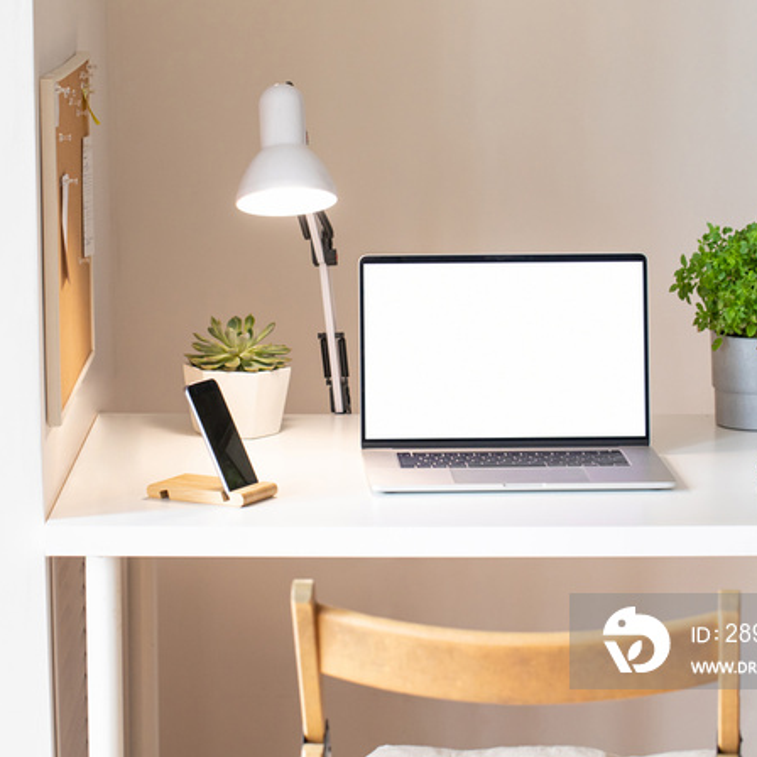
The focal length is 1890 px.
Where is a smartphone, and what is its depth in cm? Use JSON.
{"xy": [220, 435], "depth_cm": 217.1}
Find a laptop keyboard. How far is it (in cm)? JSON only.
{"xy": [514, 458], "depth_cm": 228.1}
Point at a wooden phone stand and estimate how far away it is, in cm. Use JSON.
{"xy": [210, 490], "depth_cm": 212.0}
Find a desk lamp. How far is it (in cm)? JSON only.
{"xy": [298, 198], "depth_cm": 237.8}
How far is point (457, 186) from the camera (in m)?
2.957
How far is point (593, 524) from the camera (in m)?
2.038
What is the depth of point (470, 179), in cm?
295.5
